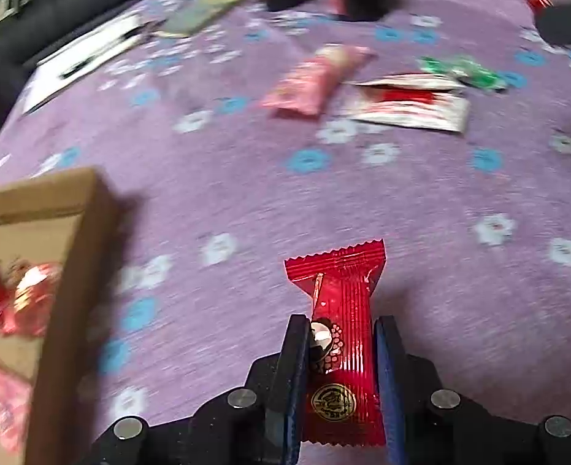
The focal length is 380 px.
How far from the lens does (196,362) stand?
0.165 metres

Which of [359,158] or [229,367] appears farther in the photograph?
[359,158]

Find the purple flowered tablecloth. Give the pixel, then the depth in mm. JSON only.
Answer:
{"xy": [467, 294], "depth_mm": 150}

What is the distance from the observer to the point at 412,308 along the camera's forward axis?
0.154 m

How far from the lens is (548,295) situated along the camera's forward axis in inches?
5.40

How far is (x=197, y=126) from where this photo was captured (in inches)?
10.57

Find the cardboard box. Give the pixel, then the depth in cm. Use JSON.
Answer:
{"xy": [88, 197], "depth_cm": 20.0}

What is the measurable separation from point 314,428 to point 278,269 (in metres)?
0.096

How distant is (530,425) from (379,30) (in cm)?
32.4

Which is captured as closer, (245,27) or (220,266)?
(220,266)

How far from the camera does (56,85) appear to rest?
432 millimetres

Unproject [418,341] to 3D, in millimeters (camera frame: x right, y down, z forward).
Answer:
(54, 46, 145)

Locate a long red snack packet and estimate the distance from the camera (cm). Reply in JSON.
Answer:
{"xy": [341, 325], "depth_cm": 11.5}

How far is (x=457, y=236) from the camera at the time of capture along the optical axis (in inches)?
6.60

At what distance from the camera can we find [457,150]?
19.8 centimetres

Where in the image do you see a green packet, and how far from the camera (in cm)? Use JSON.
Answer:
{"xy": [461, 71], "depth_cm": 22.7}

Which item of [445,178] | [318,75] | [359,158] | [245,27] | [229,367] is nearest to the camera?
[229,367]

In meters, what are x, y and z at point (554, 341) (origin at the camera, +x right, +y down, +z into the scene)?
(0.112, 0.048, 0.125)

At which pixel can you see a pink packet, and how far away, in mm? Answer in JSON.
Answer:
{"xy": [315, 82], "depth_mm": 242}

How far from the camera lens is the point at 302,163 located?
0.221 meters

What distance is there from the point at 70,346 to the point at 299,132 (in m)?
0.189

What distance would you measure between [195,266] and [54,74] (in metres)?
0.475
